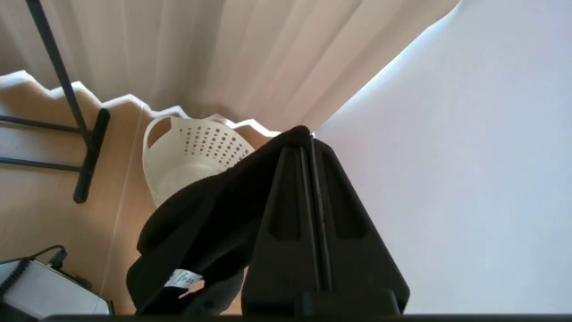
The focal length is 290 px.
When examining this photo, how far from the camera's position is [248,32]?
0.918 metres

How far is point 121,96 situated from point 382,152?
3.704 feet

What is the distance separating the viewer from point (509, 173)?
634 mm

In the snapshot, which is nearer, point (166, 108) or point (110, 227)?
point (110, 227)

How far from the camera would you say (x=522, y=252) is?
591 millimetres

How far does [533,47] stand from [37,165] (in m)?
1.578

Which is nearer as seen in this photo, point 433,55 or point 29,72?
point 433,55

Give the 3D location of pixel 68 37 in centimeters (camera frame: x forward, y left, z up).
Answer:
(95.5, 73.2, 41.7)

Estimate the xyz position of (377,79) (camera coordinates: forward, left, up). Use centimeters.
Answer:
(109.9, -35.3, 31.2)

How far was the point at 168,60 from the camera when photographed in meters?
1.036

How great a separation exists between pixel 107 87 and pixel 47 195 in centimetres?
47.3

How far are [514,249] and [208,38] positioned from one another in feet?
3.262

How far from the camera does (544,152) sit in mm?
582

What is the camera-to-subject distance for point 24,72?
3.764 ft

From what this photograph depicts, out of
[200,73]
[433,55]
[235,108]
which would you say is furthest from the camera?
[235,108]

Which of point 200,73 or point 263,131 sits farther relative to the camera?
point 263,131

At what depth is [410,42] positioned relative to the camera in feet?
3.072

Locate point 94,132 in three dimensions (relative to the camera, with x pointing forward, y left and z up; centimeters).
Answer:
(118.0, 79.2, 11.6)

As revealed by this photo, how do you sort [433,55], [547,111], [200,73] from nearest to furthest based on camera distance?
[547,111] → [433,55] → [200,73]

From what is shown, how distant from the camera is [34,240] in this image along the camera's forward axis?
0.993 metres

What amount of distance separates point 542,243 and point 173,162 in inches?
47.15

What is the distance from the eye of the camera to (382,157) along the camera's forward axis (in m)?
1.010

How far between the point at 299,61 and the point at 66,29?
77.6 cm
